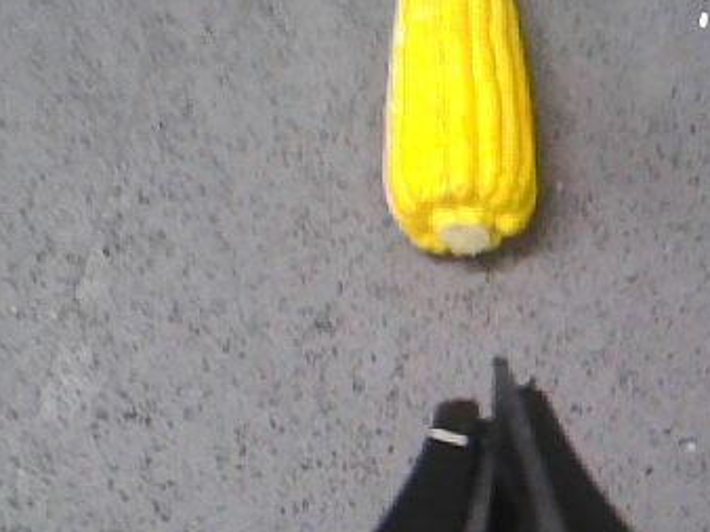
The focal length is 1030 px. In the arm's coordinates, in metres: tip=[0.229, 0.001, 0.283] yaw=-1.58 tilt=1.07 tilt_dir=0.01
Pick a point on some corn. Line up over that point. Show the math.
Corn: at (458, 152)
Where the gripper would land: below the image
Gap right in the image ≈ -0.016 m
Gap up in the image ≈ 0.174 m
Image right, in the arm's axes = (cos(yaw), sin(yaw)) = (cos(-1.58), sin(-1.58)) = (-0.009, -1.000)
Image up, in the arm's axes = (-sin(yaw), cos(yaw)) = (1.000, -0.009)
Move = gap right * image right + gap up * image up = -0.016 * (-0.009, -1.000) + 0.174 * (1.000, -0.009) = (0.174, 0.014) m
New position = tip + move = (0.229, 0.001) + (0.174, 0.014) = (0.403, 0.015) m
Length of the move = sqrt(0.174^2 + 0.014^2) = 0.175 m
Already lined up (within 0.02 m)? 0.175 >= 0.02, so no
